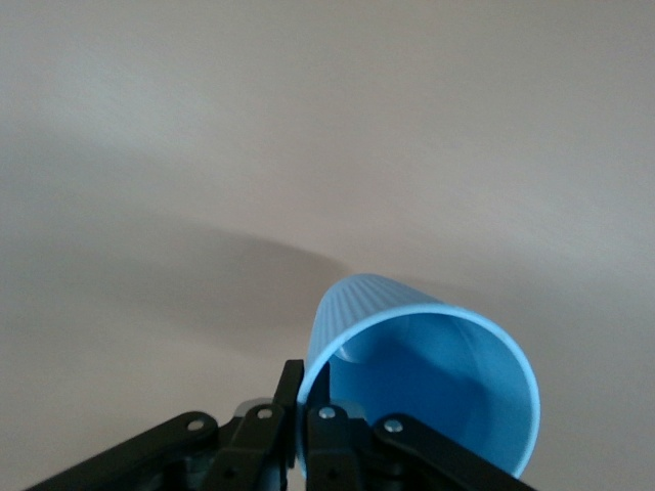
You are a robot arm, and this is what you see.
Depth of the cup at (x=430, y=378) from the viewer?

194 millimetres

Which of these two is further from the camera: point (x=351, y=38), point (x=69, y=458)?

point (x=69, y=458)

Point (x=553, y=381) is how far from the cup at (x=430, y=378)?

162 millimetres

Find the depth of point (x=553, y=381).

297 millimetres

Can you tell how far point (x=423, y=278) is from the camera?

281 millimetres

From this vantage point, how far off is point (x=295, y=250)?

275 millimetres

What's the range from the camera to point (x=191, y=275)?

275 millimetres

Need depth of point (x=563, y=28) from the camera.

258 millimetres

